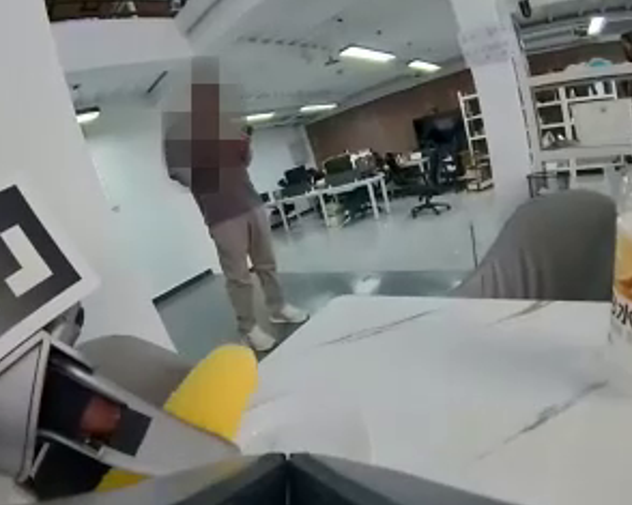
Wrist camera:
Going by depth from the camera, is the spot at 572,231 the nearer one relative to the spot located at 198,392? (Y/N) N
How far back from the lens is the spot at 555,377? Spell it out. twenty-four centimetres
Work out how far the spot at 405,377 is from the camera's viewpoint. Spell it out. thirty-one centimetres
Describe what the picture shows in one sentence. A tilted view over a white marble-patterned table shows a rounded yellow object beside a grey device with a black-and-white marker, with a person standing nearby and desks, office chairs and shelves in the background.
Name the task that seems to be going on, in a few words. Unclear, perhaps handling a yellow object
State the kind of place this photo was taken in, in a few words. An open-plan office
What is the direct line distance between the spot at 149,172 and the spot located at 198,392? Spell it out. four hundred twenty-nine centimetres
